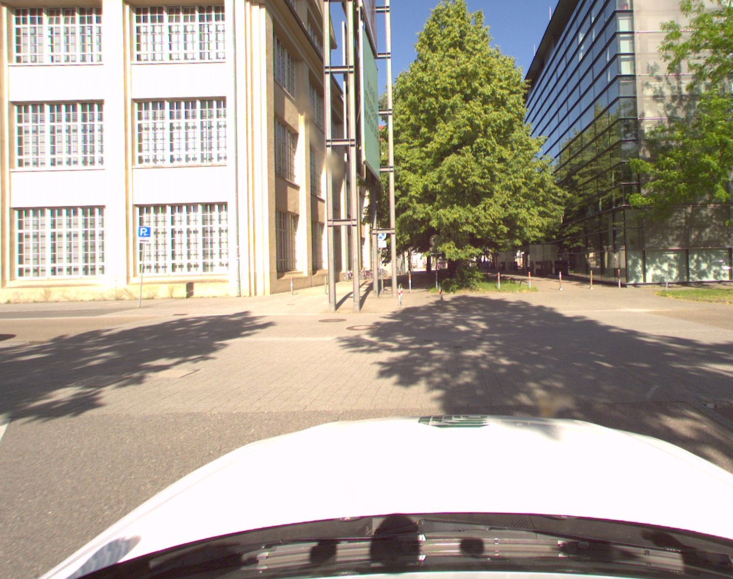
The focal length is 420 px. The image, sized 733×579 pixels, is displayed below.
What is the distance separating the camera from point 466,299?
1736 cm

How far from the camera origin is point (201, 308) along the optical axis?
17800 mm

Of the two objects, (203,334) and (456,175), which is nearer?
(203,334)

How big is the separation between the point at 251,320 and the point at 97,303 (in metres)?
13.0

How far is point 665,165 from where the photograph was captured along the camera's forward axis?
15.4m

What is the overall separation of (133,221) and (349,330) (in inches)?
688

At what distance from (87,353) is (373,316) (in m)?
6.68

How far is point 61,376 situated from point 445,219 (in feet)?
43.4

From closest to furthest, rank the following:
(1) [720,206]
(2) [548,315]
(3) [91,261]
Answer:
(2) [548,315] → (1) [720,206] → (3) [91,261]

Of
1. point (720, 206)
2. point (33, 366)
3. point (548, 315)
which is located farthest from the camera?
point (720, 206)

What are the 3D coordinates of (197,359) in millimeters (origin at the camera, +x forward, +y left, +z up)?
(7934, 2718, -1124)

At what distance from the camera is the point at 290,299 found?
20.2 m

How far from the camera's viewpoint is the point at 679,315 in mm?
10758

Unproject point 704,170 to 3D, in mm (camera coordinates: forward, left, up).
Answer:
(15034, -14071, 4853)

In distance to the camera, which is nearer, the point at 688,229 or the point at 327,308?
the point at 327,308

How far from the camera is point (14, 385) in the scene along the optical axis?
6667 mm

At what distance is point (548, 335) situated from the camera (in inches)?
340

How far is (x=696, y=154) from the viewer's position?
44.0 feet

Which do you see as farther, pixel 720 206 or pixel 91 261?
pixel 91 261

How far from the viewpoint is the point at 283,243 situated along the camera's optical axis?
85.7 feet

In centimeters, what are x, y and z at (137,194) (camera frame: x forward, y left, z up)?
(2334, 1104, 475)

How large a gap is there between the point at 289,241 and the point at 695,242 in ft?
73.5

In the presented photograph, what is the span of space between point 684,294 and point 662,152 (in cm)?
736
